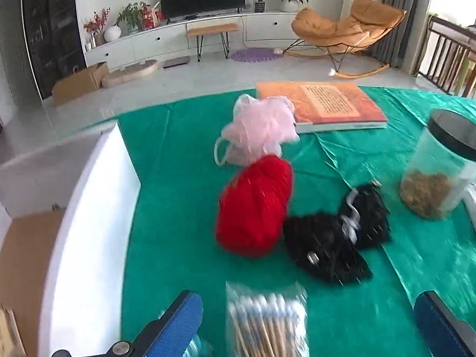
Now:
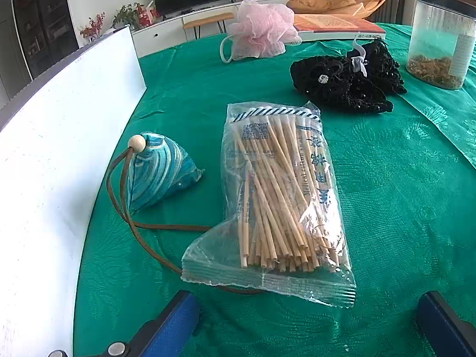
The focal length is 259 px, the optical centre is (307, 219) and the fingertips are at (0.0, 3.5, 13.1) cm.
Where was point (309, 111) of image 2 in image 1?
[296, 305]
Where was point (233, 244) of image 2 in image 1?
out of view
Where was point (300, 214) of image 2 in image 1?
out of view
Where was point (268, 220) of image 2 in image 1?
out of view
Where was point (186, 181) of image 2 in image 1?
out of view
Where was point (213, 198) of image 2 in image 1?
out of view
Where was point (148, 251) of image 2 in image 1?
out of view
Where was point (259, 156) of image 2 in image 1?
out of view
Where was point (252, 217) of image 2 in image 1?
out of view
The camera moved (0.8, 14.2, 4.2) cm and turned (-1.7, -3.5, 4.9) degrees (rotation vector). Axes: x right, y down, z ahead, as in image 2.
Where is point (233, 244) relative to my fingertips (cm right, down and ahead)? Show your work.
In image 1: out of view, so can't triangulate
Depth by eye ≈ 11.3 cm
Right of the camera = (x - centre x) · depth / focal length = (233 - 307) · 11.3 / 259 = -3.2 cm
Down from the camera = (y - centre y) · depth / focal length = (244 - 219) · 11.3 / 259 = 1.1 cm
From the fingertips = (right, down, depth) - fingertips = (-3.2, 1.1, 11.3) - (0.0, 3.5, 13.1) = (-3.2, -2.4, -1.8) cm
Would the fingertips close on that exact spot? no
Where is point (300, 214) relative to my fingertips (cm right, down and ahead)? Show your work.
In image 1: out of view, so can't triangulate
Depth by eye ≈ 12.1 cm
Right of the camera = (x - centre x) · depth / focal length = (300 - 307) · 12.1 / 259 = -0.3 cm
Down from the camera = (y - centre y) · depth / focal length = (214 - 219) · 12.1 / 259 = -0.2 cm
From the fingertips = (right, down, depth) - fingertips = (-0.3, -0.2, 12.1) - (0.0, 3.5, 13.1) = (-0.3, -3.7, -1.0) cm
Would the fingertips close on that exact spot? no
